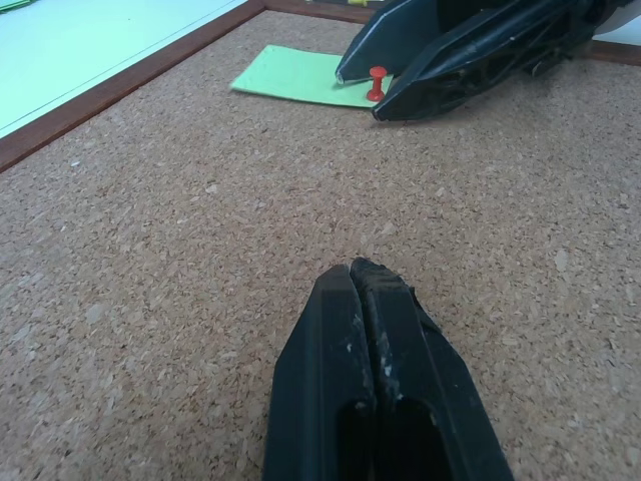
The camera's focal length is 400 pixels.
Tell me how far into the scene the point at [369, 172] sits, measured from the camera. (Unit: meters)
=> 0.141 meters
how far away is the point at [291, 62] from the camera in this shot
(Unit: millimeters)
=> 200 millimeters
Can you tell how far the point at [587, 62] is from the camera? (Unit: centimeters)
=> 19.4 centimeters
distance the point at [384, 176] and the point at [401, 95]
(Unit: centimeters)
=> 3.7 centimeters
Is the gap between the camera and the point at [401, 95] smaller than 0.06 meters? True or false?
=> False
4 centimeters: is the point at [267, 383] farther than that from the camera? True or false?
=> True
